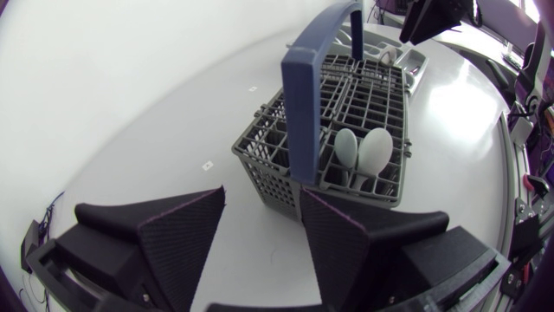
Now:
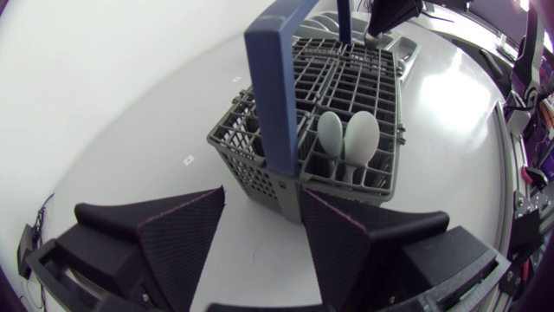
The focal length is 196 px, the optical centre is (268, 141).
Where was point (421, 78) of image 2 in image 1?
[429, 90]
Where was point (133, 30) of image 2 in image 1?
[150, 36]
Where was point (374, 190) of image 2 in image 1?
[383, 197]
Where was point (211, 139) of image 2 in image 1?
[236, 149]
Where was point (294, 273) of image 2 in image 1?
[306, 274]
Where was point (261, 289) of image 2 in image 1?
[274, 290]
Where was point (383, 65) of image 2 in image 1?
[392, 82]
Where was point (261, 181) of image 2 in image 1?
[281, 189]
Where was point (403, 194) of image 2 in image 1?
[410, 201]
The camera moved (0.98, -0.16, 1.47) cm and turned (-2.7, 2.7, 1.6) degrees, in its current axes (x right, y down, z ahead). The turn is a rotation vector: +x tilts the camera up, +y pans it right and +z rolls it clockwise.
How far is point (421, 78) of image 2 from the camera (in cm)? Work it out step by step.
Match in image 1: (429, 90)
Lens distortion: too large to triangulate
Depth by eye ≈ 34.7 cm
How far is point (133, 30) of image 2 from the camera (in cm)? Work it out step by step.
Match in image 1: (150, 36)
Lens distortion: too large to triangulate
Depth by eye ≈ 40.3 cm
